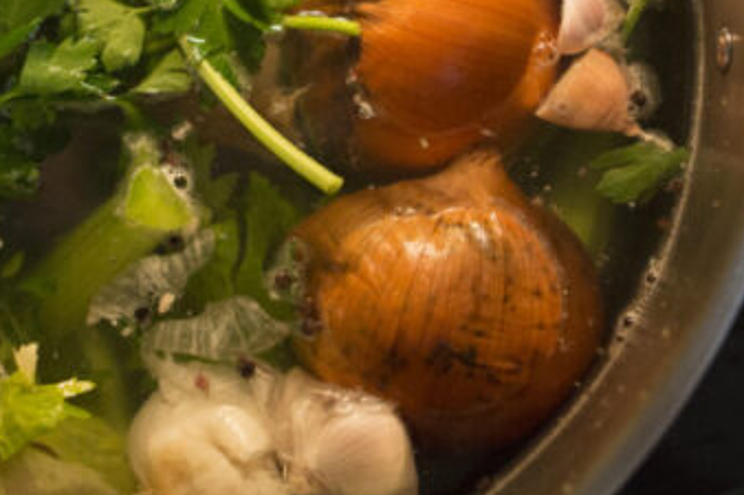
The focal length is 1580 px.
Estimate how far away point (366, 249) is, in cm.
39.5
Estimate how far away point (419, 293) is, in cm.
38.9
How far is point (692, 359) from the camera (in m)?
0.356
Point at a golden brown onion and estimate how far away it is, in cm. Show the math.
Location: (450, 302)
Edge pixels: (296, 232), (588, 364)
Apparent size = √((588 - 296)² + (364 - 232)²) = 320 px
Actual size ≈ 8.0 cm
Depth = focal length × actual size / apparent size = 1580 × 8.0 / 320 = 39.5 cm
